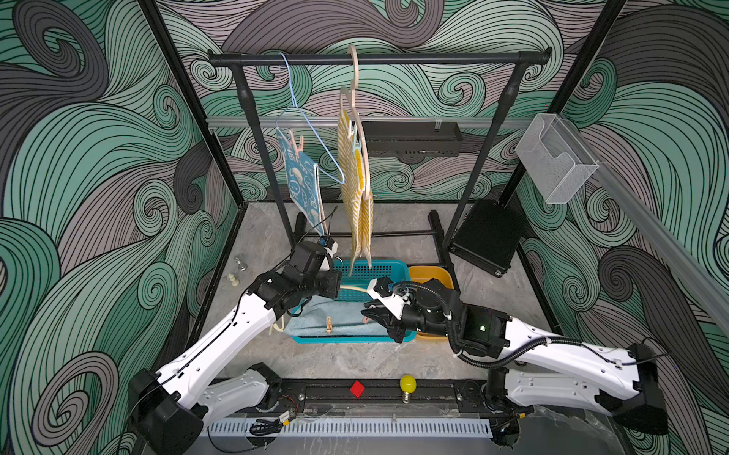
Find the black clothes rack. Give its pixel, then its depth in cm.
(448, 236), 97.6 cm
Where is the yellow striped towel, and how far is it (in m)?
(359, 209), 0.632 m
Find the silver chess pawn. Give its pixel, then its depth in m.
(242, 267), 1.004 m
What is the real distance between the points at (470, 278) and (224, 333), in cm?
82.2
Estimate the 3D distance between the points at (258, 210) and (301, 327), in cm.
62.6
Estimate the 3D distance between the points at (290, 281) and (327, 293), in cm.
13.1
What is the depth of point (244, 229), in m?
1.145
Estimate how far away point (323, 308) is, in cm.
88.3
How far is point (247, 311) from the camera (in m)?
0.481
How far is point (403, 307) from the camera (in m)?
0.575
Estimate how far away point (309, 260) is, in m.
0.565
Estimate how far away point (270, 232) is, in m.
1.133
